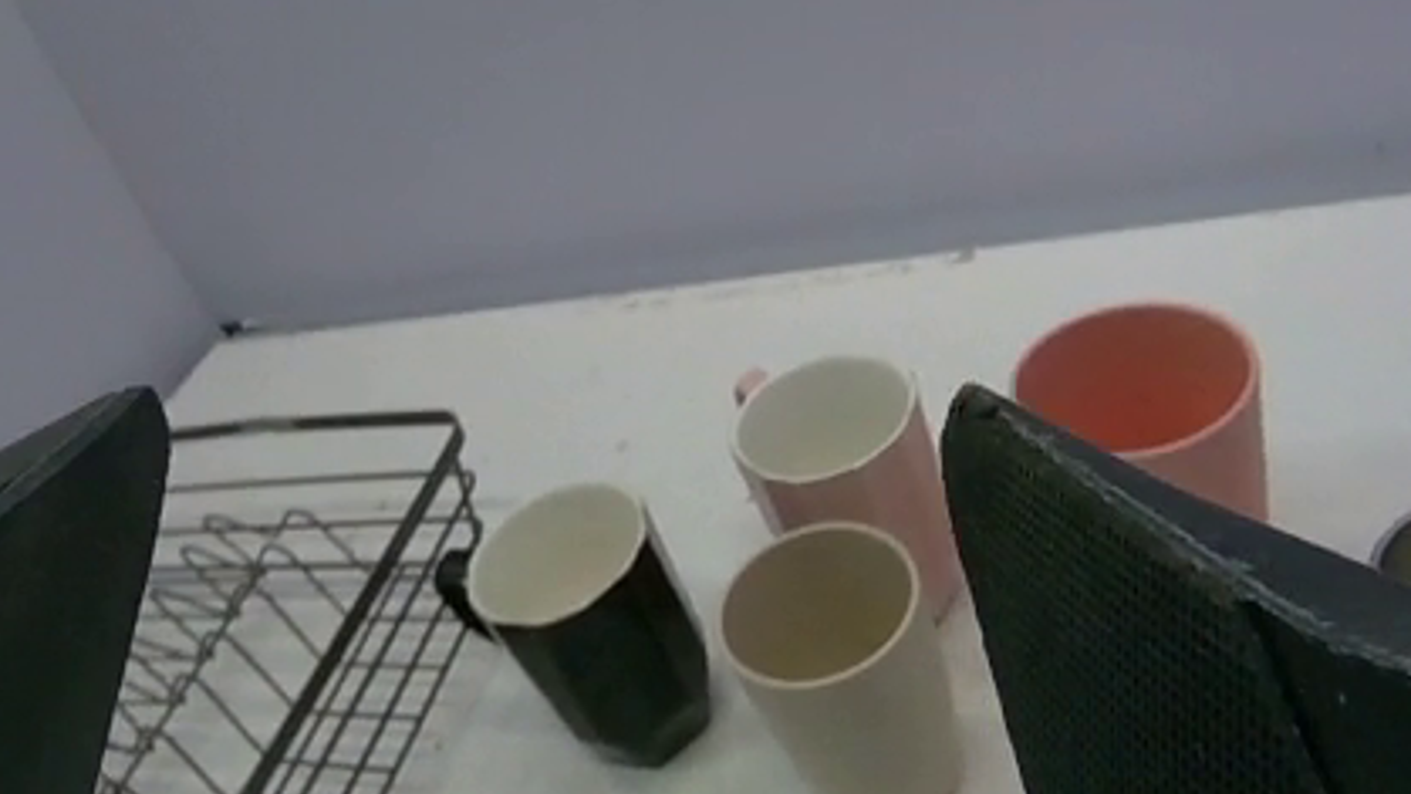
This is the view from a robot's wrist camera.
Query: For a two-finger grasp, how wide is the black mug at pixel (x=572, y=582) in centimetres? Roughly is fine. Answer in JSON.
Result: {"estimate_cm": 7}
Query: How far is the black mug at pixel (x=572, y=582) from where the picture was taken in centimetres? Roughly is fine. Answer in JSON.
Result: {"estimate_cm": 58}
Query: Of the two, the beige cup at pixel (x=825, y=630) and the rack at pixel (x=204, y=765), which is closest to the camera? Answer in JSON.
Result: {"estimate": "beige cup"}
